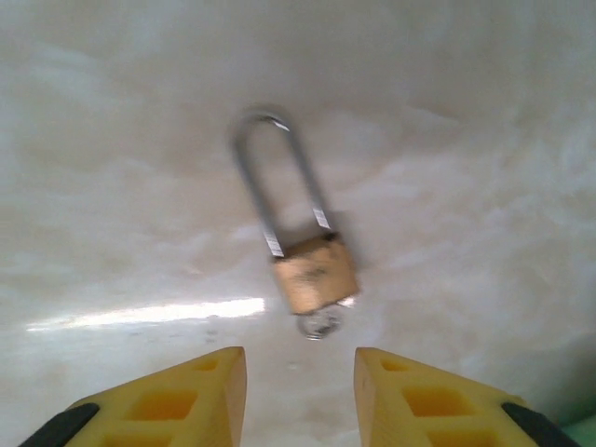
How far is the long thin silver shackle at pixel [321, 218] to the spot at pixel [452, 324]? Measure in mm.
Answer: It comes to 85 millimeters.
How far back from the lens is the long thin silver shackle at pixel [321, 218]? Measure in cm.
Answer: The camera is 14.9 centimeters from the long thin silver shackle at pixel [321, 218].
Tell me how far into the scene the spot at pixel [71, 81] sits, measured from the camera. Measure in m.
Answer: Around 0.123 meters.
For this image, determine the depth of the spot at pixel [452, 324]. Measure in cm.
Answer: Maybe 17.4 centimeters.
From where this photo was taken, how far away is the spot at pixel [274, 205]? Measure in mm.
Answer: Looks like 145 millimeters.
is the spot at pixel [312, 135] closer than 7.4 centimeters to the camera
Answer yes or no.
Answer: No.
